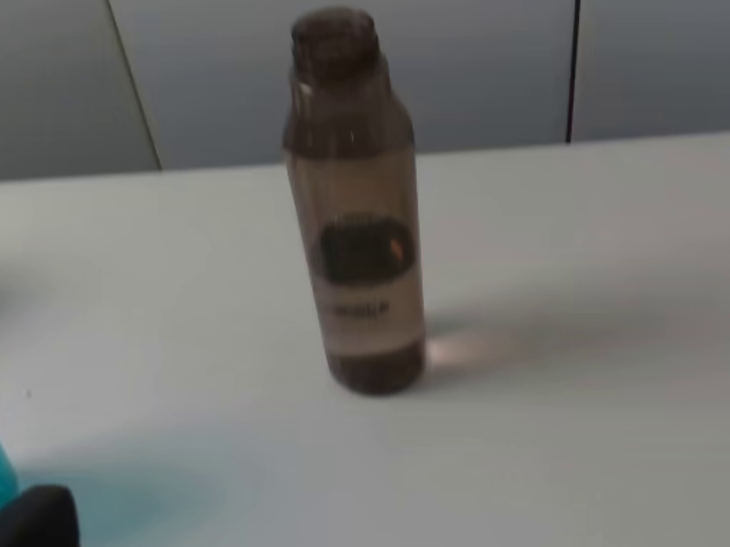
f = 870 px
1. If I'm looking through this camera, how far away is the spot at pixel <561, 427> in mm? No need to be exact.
490 millimetres.
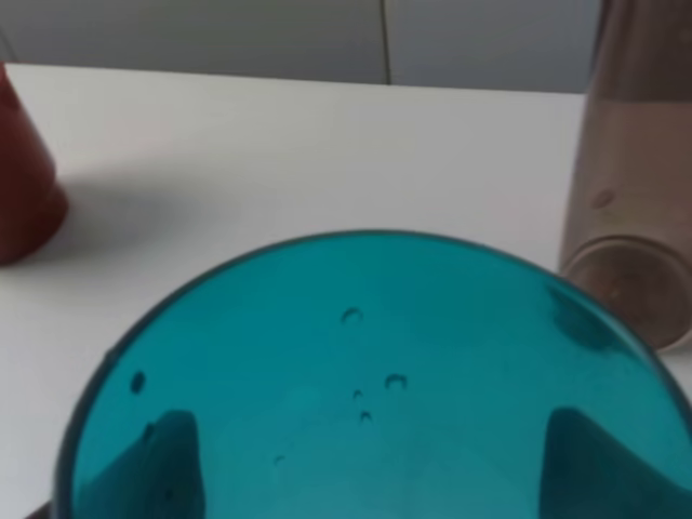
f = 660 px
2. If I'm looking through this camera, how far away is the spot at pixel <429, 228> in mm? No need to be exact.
372 millimetres.
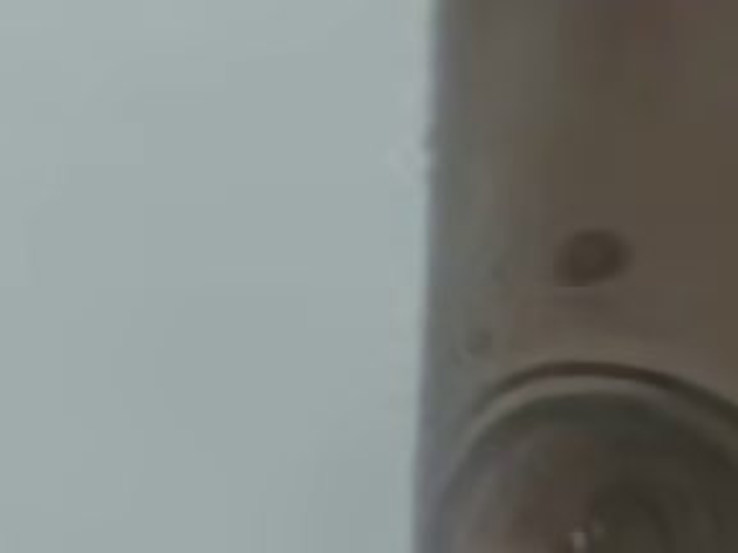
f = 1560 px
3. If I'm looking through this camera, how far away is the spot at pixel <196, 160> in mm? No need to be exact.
302 millimetres.
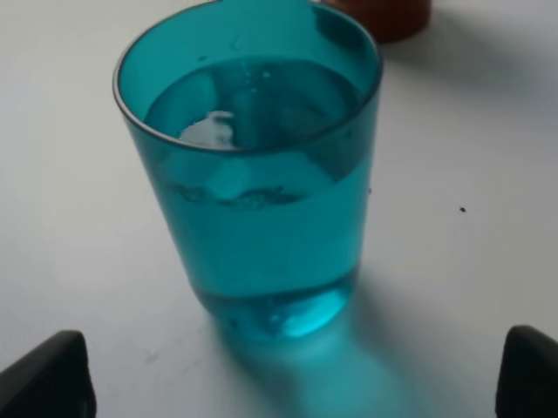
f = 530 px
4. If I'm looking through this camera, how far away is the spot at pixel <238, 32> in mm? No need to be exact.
163 millimetres.
